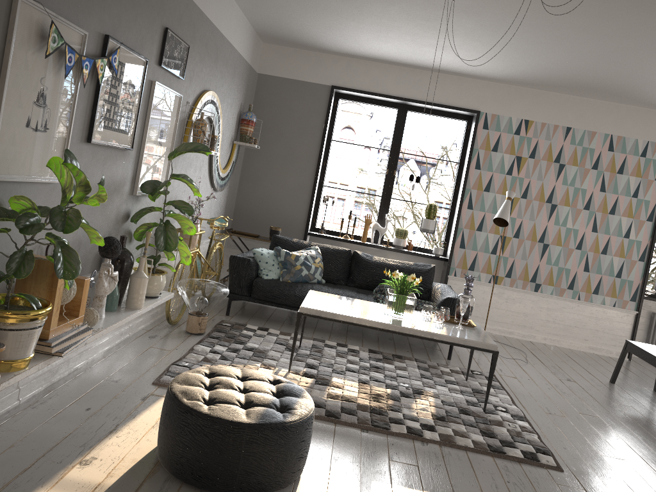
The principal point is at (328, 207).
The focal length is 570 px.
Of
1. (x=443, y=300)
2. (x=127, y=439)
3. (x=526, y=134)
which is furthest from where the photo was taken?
(x=526, y=134)

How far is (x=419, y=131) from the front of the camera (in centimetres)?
3750

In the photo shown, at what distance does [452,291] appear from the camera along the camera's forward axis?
5675mm

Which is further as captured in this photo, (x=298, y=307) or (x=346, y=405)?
(x=298, y=307)

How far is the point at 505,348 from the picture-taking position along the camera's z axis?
625cm

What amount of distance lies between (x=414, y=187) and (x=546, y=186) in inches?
128

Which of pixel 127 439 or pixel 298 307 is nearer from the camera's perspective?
pixel 127 439

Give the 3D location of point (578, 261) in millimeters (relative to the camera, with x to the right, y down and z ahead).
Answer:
(3018, 657, 6839)

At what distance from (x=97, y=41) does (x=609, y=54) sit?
13.9 ft

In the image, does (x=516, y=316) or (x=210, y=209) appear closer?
(x=210, y=209)

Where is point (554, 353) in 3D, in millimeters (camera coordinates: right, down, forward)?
(2558, 1657, 6402)

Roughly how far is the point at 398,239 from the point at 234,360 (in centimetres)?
334

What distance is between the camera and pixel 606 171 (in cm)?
679

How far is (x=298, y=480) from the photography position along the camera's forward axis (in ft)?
8.80

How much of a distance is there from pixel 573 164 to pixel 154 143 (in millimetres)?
4999

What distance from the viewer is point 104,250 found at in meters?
3.30

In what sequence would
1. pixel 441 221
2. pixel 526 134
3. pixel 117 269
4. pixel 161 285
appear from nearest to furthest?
pixel 117 269
pixel 161 285
pixel 526 134
pixel 441 221

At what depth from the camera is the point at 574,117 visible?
22.3 ft

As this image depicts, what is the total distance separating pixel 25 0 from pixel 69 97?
1.88ft

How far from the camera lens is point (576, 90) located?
649 cm

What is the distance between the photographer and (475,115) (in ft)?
22.8

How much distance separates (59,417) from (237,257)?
2.67m

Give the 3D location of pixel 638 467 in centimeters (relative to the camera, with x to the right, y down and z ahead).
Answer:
(197, 165, 360)
